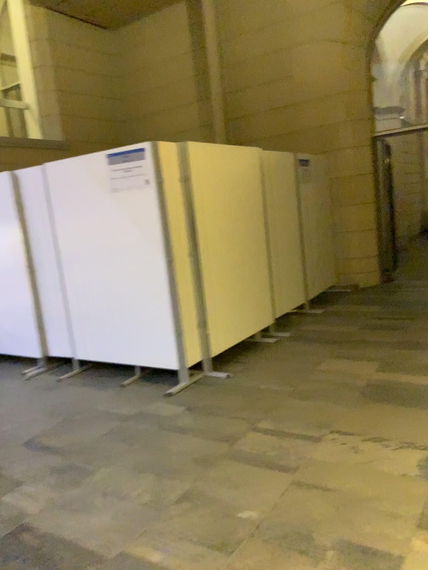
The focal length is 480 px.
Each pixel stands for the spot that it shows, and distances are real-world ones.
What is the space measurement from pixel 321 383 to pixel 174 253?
4.97ft

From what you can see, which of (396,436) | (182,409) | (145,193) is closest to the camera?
(396,436)

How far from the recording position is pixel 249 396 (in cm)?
345

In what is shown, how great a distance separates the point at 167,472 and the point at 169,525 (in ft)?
1.45

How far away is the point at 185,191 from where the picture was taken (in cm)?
390

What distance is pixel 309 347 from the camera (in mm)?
4426

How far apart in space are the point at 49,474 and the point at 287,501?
4.43ft

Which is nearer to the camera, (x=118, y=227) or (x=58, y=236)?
(x=118, y=227)

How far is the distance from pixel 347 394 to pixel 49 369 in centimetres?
277

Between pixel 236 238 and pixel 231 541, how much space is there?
294 cm

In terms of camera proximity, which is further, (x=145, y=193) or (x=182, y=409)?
(x=145, y=193)

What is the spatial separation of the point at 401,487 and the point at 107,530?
1.35 metres

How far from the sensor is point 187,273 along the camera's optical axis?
3.93 meters

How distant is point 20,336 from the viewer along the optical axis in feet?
15.4

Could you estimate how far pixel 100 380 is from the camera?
4090mm

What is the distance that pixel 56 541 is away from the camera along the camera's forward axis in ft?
6.85

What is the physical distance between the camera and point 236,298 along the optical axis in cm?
451

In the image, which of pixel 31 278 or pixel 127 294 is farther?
pixel 31 278

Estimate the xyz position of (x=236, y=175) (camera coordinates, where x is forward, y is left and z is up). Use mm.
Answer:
(4508, -221, 976)

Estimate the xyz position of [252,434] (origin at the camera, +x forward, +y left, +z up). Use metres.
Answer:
(2.87, -0.23, -0.94)

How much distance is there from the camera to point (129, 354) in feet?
13.2

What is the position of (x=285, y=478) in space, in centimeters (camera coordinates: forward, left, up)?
(236, -36, -99)

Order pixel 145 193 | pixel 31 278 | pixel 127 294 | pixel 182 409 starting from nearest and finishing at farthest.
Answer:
1. pixel 182 409
2. pixel 145 193
3. pixel 127 294
4. pixel 31 278
